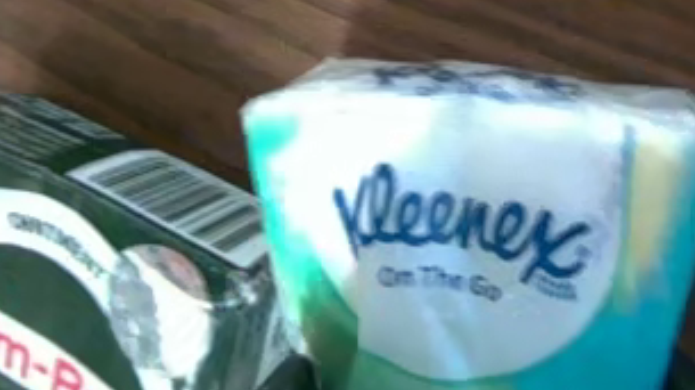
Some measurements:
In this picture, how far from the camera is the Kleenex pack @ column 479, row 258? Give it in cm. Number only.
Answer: 7.5
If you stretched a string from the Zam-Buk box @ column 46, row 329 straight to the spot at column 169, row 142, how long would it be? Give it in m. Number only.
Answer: 0.034
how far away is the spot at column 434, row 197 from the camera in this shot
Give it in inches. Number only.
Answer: 3.0
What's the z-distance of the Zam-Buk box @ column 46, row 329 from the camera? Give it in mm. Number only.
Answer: 117
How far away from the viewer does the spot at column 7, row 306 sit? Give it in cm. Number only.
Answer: 12.0
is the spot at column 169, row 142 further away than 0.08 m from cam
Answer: yep
